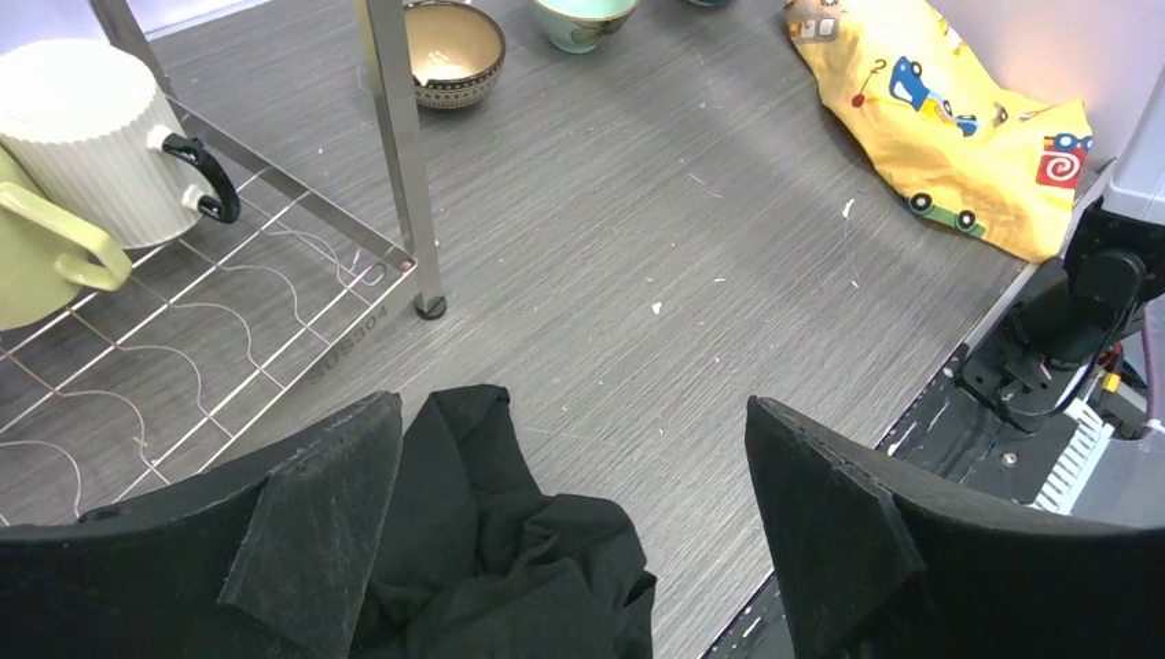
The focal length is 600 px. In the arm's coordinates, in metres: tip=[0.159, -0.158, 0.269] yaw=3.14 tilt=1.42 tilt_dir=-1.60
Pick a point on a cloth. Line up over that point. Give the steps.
Cloth: at (511, 577)
Where the gripper would land: (533, 549)
Error right in the picture ≈ -0.011 m
Error up in the picture ≈ -0.016 m
Picture right, in the arm's axes = (cos(yaw), sin(yaw)) = (cos(3.14), sin(3.14)) = (-1.000, 0.002)
Picture up, in the arm's axes = (-sin(yaw), cos(yaw)) = (-0.002, -1.000)
Move = error right × picture right + error up × picture up = -0.011 × (-1.000, 0.002) + (-0.016) × (-0.002, -1.000) = (0.011, 0.016) m
Goal = tip + move = (0.159, -0.158) + (0.011, 0.016) = (0.170, -0.142) m
Length of the move = √(0.011² + 0.016²) = 0.019 m
Lined up to begin with (within 0.02 m)? 0.019 < 0.02, so yes
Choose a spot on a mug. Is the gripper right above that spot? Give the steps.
Mug: at (91, 129)
Where the gripper would land: (533, 549)
Error right in the picture ≈ -0.251 m
Error up in the picture ≈ 0.199 m
Picture right, in the arm's axes = (cos(yaw), sin(yaw)) = (cos(3.14), sin(3.14)) = (-1.000, 0.002)
Picture up, in the arm's axes = (-sin(yaw), cos(yaw)) = (-0.002, -1.000)
Move = error right × picture right + error up × picture up = -0.251 × (-1.000, 0.002) + 0.199 × (-0.002, -1.000) = (0.251, -0.200) m
Goal = tip + move = (0.159, -0.158) + (0.251, -0.200) = (0.410, -0.358) m
Length of the move = √(0.251² + (-0.200)²) = 0.321 m
Lined up (within 0.02 m)? 0.321 ≥ 0.02, so no
